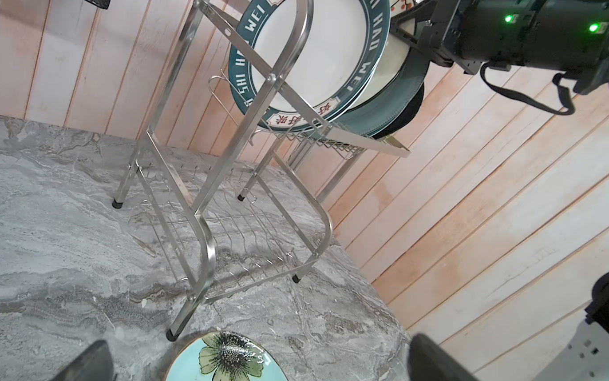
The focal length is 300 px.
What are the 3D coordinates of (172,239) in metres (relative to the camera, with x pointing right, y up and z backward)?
(-0.182, -0.062, -0.387)

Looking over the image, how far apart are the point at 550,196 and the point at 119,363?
2.774 feet

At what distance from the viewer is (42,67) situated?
44.3 centimetres

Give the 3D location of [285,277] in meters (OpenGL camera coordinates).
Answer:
(-0.044, -0.165, -0.614)

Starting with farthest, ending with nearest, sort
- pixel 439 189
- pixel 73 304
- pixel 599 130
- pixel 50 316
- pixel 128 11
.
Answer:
pixel 439 189 → pixel 599 130 → pixel 128 11 → pixel 73 304 → pixel 50 316

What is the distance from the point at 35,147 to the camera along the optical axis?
0.429m

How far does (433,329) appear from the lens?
2.692 ft

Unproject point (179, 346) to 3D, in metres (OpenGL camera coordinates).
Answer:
(-0.165, -0.190, -0.376)

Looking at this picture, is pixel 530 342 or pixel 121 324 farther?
pixel 530 342

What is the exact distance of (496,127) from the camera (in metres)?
0.778

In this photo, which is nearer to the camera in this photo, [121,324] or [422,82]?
[121,324]

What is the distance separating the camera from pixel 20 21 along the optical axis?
1.289 ft

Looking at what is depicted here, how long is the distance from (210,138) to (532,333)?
2.766 ft

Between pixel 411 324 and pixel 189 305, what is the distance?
0.678 meters

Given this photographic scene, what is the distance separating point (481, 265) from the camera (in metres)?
0.776

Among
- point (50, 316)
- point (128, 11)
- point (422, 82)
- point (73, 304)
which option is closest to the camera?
point (50, 316)

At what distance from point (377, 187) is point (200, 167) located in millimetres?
518

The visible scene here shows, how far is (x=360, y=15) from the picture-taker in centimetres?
32.5

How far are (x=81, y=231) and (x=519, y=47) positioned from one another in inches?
21.26

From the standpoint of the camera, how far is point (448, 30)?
0.993 feet

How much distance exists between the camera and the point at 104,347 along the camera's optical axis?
8.5 centimetres

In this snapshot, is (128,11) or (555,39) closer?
(555,39)
